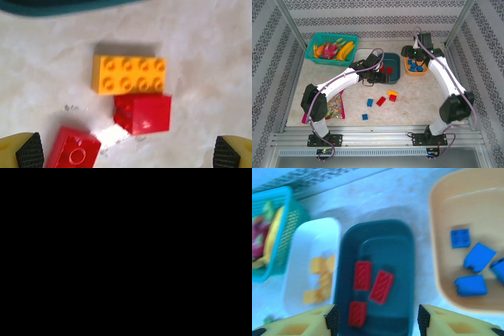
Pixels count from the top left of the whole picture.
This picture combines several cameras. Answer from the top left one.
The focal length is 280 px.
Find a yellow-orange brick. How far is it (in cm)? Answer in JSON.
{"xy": [128, 74], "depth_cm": 23.7}
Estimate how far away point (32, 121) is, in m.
0.22
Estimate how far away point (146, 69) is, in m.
0.24
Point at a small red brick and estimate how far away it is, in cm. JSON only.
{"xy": [143, 113], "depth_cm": 23.3}
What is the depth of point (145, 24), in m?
0.26
